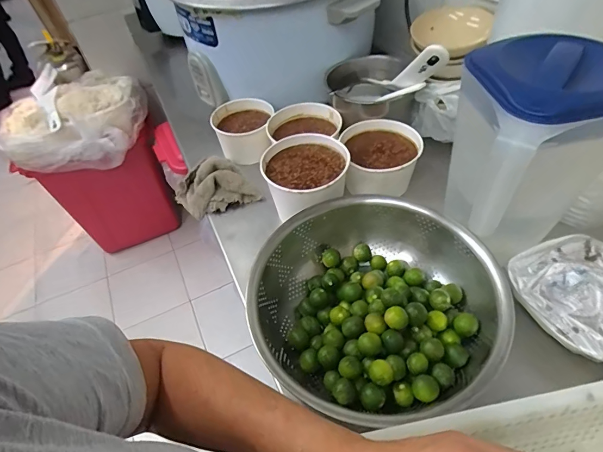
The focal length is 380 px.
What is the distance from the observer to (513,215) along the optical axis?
17.40 inches

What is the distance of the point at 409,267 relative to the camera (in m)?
0.540

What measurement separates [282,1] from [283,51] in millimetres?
228

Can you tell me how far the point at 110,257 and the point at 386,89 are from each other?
1655 mm

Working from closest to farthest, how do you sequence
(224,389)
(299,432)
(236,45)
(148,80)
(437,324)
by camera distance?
(299,432)
(224,389)
(437,324)
(236,45)
(148,80)

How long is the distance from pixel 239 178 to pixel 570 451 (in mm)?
608

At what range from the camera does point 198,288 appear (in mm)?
1675

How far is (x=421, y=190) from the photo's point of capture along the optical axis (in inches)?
30.89

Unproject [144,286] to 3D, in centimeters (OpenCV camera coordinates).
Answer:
(-73.6, 28.5, 177.7)

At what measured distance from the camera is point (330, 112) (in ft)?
2.422

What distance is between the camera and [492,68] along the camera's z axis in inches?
15.51

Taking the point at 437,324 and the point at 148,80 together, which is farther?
the point at 148,80

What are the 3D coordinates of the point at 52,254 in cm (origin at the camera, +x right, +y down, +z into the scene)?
(-131.4, 15.1, 199.5)

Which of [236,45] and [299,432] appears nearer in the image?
[299,432]

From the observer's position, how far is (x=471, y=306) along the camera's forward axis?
0.483 metres

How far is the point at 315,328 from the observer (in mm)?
495

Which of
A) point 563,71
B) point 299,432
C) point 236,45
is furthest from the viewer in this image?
point 236,45

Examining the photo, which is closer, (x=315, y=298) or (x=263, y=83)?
(x=315, y=298)

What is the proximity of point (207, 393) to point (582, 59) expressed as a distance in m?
0.475

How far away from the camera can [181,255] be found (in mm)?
1838

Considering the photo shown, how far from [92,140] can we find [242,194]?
0.929 m

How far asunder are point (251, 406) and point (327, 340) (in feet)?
0.535

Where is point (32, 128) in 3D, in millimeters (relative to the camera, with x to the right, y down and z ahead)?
(-927, -336, 1303)
